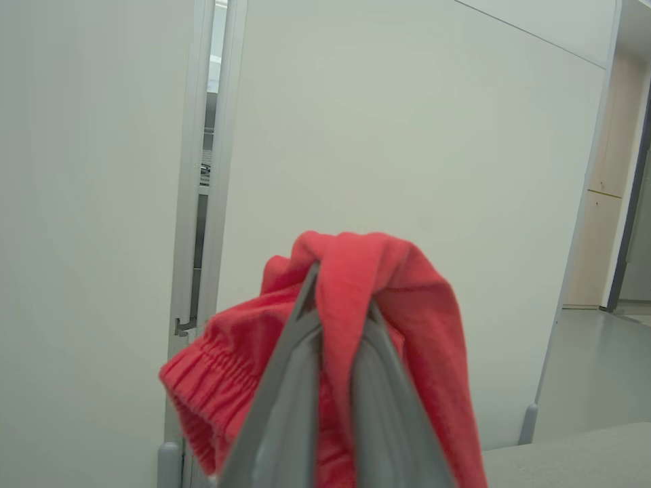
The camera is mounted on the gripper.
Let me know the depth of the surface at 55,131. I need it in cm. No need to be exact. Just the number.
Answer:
54
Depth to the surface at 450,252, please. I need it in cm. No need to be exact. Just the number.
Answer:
83
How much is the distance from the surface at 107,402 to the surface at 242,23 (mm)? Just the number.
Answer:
765
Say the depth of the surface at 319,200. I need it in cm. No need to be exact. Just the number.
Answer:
70
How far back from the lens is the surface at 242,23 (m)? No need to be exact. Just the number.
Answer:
0.60
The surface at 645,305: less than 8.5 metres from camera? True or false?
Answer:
True
